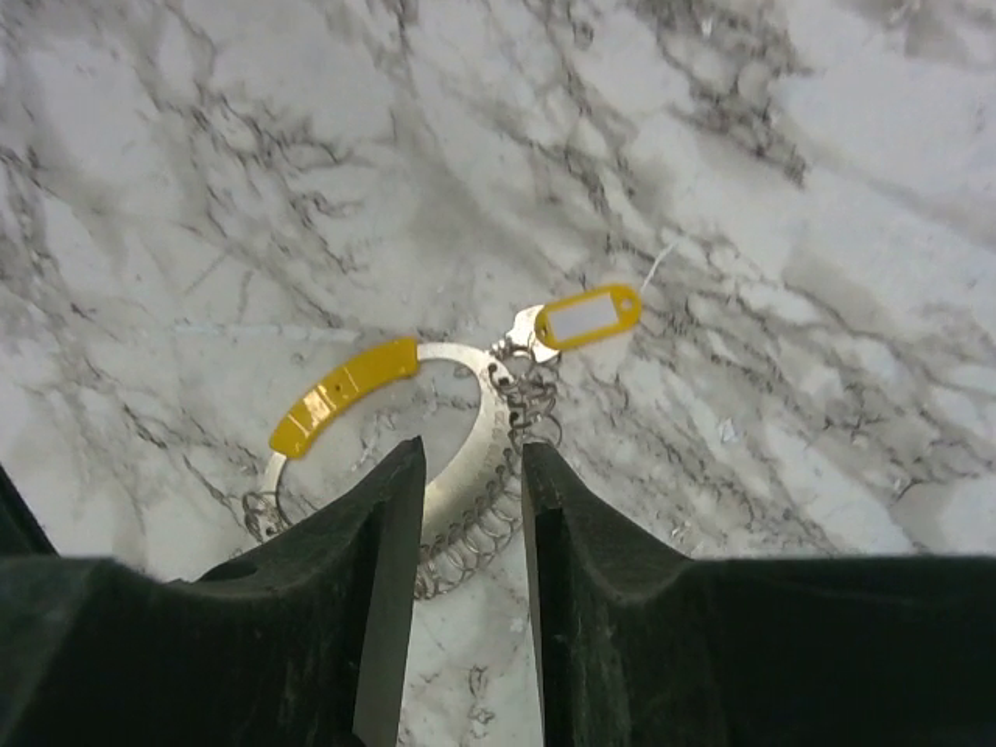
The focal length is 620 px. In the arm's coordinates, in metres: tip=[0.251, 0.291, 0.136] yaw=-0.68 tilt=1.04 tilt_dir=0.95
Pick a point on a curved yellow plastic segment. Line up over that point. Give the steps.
Curved yellow plastic segment: at (392, 361)
Where the gripper would land: (510, 462)
Gap right in the image ≈ -0.053 m
Gap up in the image ≈ 0.045 m
Image right, in the arm's axes = (cos(yaw), sin(yaw)) = (cos(-0.68), sin(-0.68)) = (0.778, -0.629)
Image up, in the arm's axes = (-sin(yaw), cos(yaw)) = (0.629, 0.778)
Move = gap right × image right + gap up × image up = -0.053 × (0.778, -0.629) + 0.045 × (0.629, 0.778) = (-0.013, 0.068) m
Goal = tip + move = (0.251, 0.291) + (-0.013, 0.068) = (0.238, 0.359) m
Length of the move = √((-0.013)² + 0.068²) = 0.069 m
Lined up already (within 0.02 m)? 0.069 ≥ 0.02, so no
